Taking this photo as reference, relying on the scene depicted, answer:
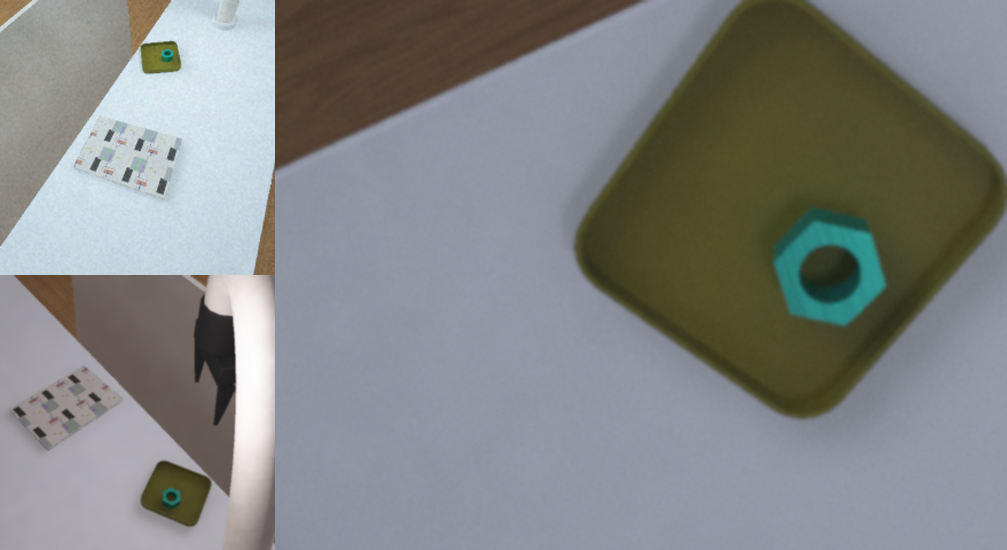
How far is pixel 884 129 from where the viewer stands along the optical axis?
416 mm

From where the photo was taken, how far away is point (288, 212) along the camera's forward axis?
458mm

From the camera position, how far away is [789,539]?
0.48 m

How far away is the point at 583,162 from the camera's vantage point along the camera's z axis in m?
0.44

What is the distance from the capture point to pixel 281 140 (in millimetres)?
1149

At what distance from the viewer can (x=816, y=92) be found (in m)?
0.41

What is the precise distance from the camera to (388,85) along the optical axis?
1.12m

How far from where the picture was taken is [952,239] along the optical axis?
42.7 cm

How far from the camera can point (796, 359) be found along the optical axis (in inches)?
17.76
